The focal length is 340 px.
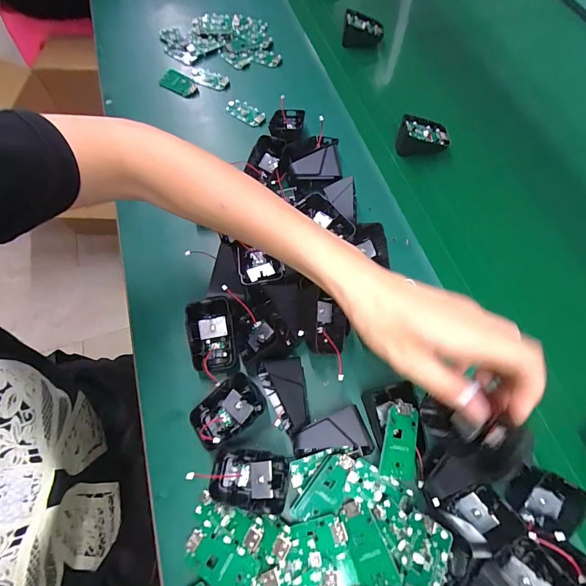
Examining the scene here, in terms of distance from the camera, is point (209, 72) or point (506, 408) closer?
point (506, 408)

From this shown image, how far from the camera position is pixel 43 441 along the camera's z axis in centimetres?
22.6

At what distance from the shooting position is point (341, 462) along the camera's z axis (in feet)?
0.98

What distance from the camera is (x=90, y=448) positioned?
309 millimetres

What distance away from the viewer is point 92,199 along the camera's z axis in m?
0.26

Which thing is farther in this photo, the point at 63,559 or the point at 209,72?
the point at 209,72

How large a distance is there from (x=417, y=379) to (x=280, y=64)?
1.786 ft

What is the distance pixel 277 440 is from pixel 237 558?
0.09 metres

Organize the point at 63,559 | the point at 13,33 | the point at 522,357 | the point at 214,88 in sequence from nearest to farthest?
the point at 522,357, the point at 63,559, the point at 214,88, the point at 13,33

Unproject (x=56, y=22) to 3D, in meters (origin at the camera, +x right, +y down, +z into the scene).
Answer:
(-0.722, -0.823, 1.035)

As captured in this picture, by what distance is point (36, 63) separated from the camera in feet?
3.75

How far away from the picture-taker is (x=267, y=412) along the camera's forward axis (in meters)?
0.33

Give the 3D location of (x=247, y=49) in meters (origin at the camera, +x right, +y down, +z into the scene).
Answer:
(-0.075, -0.401, 0.558)

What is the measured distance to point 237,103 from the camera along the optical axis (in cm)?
50.4

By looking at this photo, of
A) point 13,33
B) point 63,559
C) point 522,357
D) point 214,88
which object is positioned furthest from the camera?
point 13,33

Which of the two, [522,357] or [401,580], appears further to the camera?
[401,580]

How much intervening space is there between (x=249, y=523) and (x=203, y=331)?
0.18 metres

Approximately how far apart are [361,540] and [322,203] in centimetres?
31.6

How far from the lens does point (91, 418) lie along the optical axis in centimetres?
32.7

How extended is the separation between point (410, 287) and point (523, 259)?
1342mm

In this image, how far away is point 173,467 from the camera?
1.044ft

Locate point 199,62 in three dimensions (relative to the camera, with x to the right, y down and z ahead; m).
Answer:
(-0.149, -0.368, 0.541)

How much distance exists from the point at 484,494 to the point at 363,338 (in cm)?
19.3
